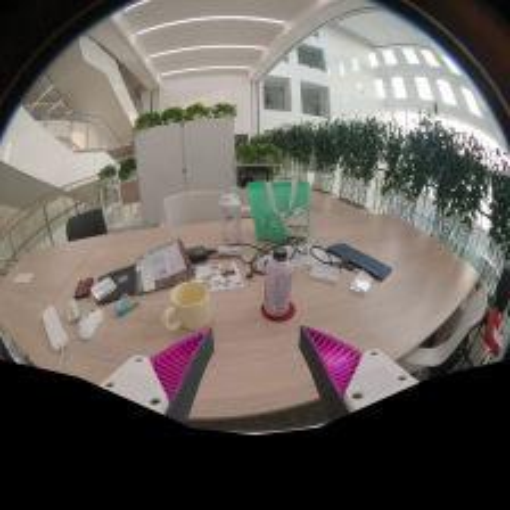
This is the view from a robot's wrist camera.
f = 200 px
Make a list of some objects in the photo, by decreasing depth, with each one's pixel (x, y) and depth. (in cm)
green tote bag: [281, 210]; 80.1 cm
dark blue keyboard: [342, 251]; 75.9 cm
clear plastic bottle: [228, 203]; 74.0 cm
white power strip: [301, 258]; 72.6 cm
black power adapter: [199, 253]; 71.8 cm
open magazine: [167, 265]; 65.6 cm
sticker sheet: [215, 276]; 64.0 cm
red round coaster: [290, 313]; 48.9 cm
yellow mug: [190, 299]; 48.7 cm
teal glue stick: [130, 303]; 47.9 cm
clear plastic bottle: [278, 272]; 42.4 cm

